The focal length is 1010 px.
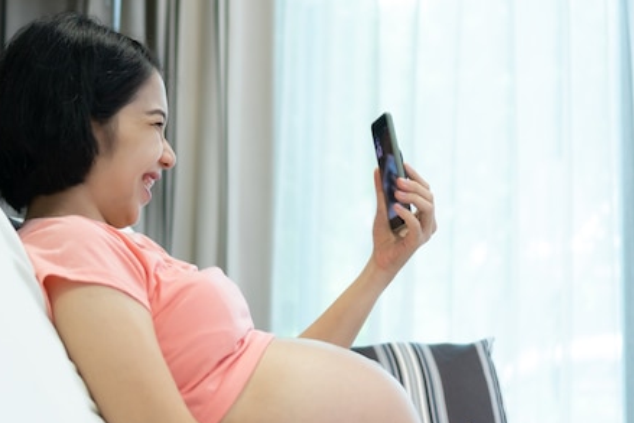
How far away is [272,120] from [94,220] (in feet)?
5.93

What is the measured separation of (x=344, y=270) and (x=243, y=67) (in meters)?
0.64

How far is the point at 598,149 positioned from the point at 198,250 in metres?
1.14

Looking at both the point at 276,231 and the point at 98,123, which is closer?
the point at 98,123

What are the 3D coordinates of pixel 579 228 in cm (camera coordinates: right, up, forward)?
(72, -5, 276)

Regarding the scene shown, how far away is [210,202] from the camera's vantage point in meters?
2.81

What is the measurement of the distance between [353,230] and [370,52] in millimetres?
511

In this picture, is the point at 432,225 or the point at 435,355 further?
the point at 435,355

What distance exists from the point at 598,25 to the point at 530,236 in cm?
62

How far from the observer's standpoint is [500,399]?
1867 millimetres

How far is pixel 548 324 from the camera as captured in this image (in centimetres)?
274

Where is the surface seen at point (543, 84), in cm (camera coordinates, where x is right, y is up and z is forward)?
(63, 36, 284)

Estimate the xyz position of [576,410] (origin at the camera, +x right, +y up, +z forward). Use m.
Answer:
(0.70, -0.54, 2.71)

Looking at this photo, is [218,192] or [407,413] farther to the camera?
[218,192]

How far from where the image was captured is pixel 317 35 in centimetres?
290

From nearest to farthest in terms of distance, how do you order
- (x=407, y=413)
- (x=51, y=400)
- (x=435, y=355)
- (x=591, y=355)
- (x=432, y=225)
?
(x=51, y=400) < (x=407, y=413) < (x=432, y=225) < (x=435, y=355) < (x=591, y=355)

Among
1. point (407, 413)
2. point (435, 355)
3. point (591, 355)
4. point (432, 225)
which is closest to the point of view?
point (407, 413)

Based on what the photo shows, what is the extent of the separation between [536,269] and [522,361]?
0.84 ft

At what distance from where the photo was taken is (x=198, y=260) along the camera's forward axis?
280cm

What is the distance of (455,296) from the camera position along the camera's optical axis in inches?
109

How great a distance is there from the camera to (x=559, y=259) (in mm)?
2747

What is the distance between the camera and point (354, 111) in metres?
2.88

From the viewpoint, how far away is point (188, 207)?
283 centimetres
